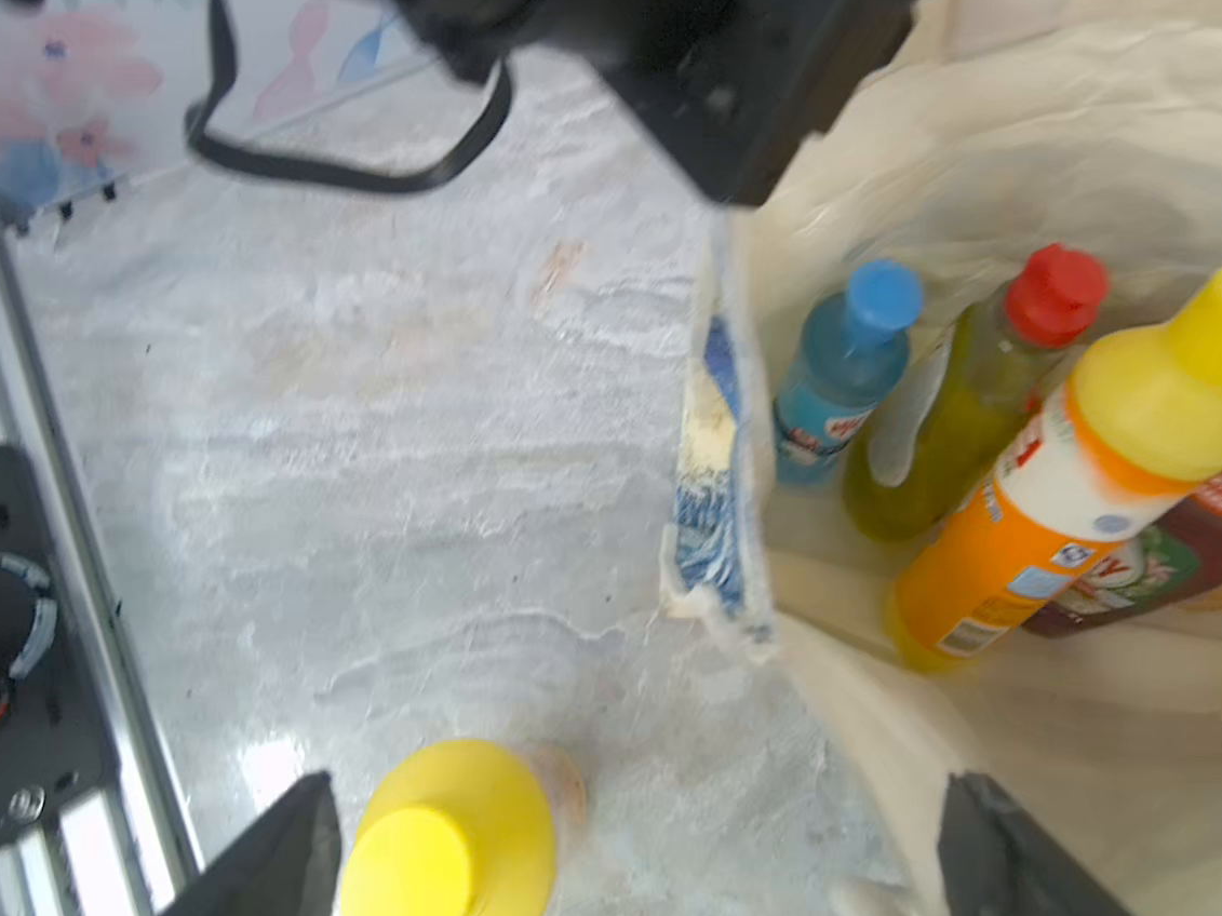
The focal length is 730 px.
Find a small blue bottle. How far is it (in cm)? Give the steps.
Location: (857, 353)
Endpoints: (797, 357), (889, 391)
Size in pixels = √((889 - 797)² + (391 - 357)²) = 98 px
True size ≈ 4.4 cm
Distance = focal length · true size / size in pixels = 730 · 4.4 / 98 = 32.8 cm
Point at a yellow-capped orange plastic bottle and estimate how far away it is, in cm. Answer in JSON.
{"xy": [1138, 430], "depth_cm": 24.0}
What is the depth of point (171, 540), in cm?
42.8
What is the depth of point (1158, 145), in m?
0.266
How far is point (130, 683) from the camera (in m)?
0.396
